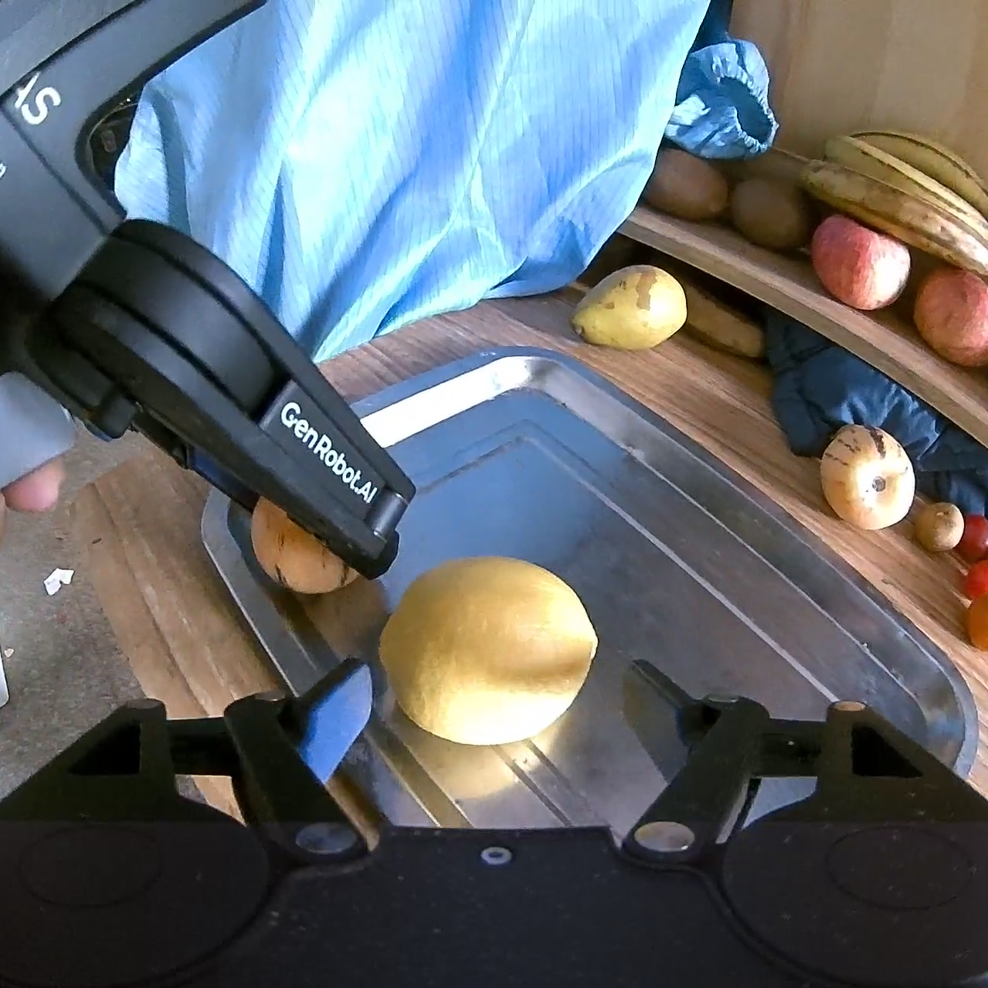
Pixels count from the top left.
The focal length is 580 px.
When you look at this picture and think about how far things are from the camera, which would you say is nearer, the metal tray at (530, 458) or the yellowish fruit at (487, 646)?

The yellowish fruit.

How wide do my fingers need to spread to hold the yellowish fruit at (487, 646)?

Around 1.8 inches.

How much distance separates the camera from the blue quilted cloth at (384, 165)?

Around 10.8 inches.

